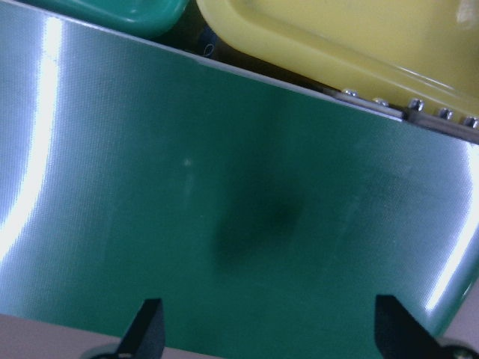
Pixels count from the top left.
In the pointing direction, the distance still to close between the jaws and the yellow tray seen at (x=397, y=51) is 6.3 cm.
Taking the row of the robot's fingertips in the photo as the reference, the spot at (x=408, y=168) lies above it.
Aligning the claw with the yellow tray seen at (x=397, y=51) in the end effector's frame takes 8.1 cm to the right and 12.8 cm up.
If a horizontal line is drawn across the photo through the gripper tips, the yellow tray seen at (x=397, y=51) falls above it.
